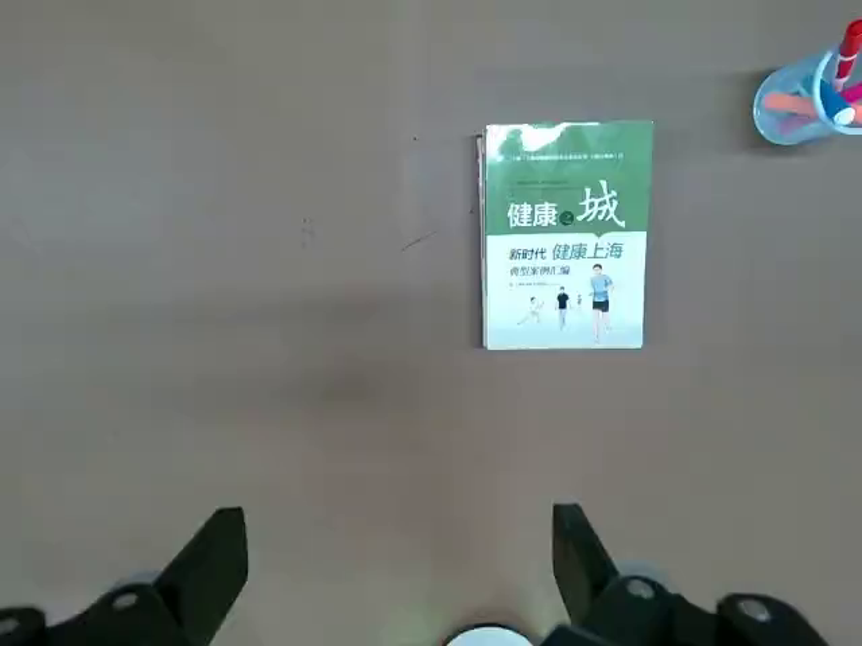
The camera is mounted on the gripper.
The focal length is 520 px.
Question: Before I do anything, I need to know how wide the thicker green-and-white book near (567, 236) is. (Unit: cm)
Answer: About 17.9 cm

